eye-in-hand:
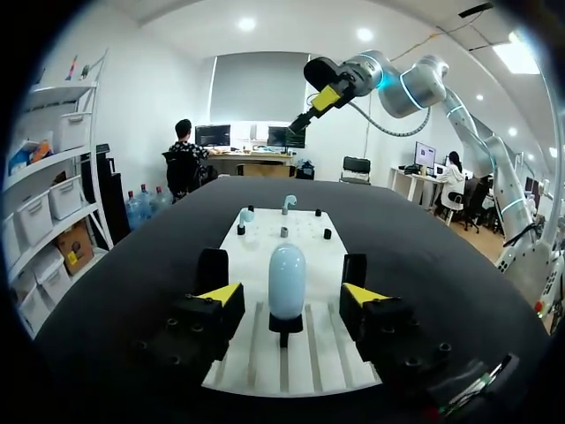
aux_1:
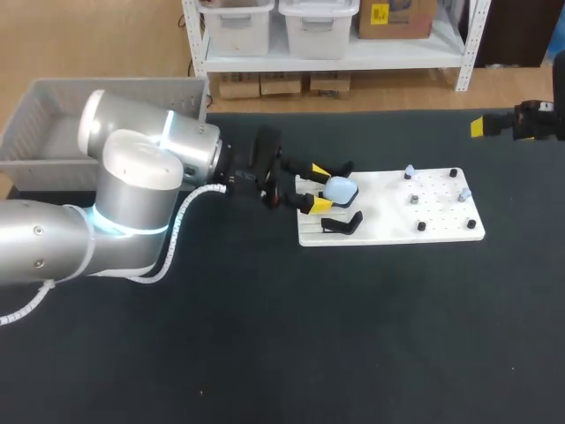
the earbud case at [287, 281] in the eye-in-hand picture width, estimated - 0.022 metres
